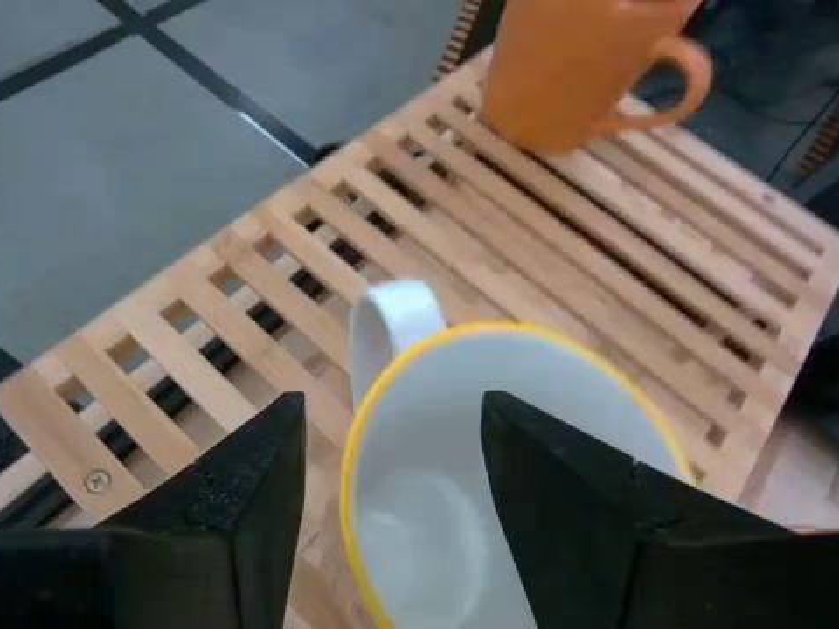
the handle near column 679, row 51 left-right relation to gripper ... Right
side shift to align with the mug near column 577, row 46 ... Right: 0.103m
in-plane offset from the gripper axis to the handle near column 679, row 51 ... Right: 0.148m and up: 0.085m
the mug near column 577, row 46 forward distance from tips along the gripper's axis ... 0.208m
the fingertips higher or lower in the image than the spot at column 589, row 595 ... Higher
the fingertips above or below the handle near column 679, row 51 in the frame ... Below
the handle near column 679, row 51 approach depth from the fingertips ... 0.198m
